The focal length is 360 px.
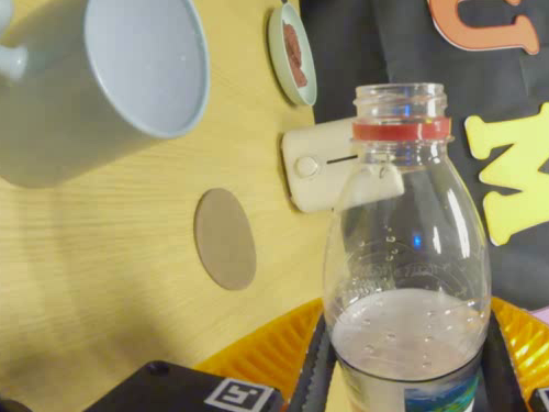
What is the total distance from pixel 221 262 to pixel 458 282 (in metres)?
0.257

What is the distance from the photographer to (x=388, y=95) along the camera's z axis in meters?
0.094

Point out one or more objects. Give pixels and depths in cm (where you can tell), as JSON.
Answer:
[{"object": "round coaster", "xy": [225, 238], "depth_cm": 34.5}, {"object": "clear uncapped bottle", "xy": [406, 270]}, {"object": "pale cup", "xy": [89, 71]}]

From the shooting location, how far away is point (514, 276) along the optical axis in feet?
2.424

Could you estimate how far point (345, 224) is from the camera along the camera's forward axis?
0.357 ft

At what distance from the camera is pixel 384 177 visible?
0.099 m

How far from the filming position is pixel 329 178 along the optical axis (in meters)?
0.492

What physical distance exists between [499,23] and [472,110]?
31.3 cm

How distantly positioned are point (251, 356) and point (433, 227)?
0.244 ft

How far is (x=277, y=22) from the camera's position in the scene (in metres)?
0.558

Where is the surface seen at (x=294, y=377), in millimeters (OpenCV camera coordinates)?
(1, 58, 96)

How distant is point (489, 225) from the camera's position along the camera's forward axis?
2.428 ft

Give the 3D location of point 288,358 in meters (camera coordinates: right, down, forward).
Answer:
(0.000, 0.056, 0.107)

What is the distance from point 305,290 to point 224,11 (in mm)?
451

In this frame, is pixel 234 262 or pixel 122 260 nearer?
pixel 122 260

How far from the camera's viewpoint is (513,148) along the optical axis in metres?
0.712

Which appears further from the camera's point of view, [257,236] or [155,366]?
[257,236]

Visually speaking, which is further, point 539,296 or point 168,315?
point 539,296
